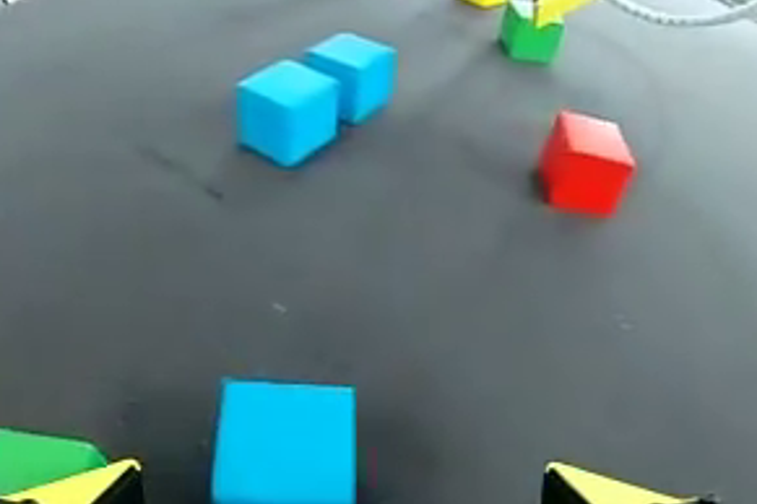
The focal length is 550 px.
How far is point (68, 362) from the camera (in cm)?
15.7
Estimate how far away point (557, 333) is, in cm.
17.7
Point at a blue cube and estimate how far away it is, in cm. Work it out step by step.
Position in the image: (282, 468)
Endpoints: (215, 456), (356, 463)
Size in pixels = √((356 − 215)² + (463 − 456)²) = 141 px
Physical size ≈ 3.0 cm
Distance = focal length × physical size / size in pixels = 550 × 3.0 / 141 = 11.7 cm
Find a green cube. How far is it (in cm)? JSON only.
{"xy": [16, 461], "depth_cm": 10.5}
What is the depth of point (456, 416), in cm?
15.5
